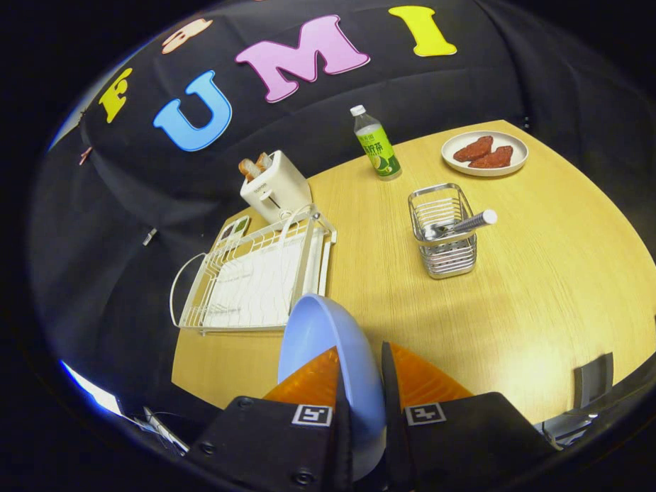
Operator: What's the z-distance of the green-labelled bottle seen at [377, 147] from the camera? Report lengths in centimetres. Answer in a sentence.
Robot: Relative to the camera, the green-labelled bottle seen at [377, 147] sits at a depth of 44.1 cm.
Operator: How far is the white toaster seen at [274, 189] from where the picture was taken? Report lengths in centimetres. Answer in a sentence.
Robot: From the viewpoint of this photo, the white toaster seen at [274, 189] is 51.2 cm away.
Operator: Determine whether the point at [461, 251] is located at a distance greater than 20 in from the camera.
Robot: No.
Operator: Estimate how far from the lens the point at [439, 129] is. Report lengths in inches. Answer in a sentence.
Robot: The distance from the camera to the point at [439, 129] is 25.2 in.
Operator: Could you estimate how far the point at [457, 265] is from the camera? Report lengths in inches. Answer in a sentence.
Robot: Measured from the camera, the point at [457, 265] is 10.5 in away.
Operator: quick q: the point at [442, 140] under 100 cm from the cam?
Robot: Yes.
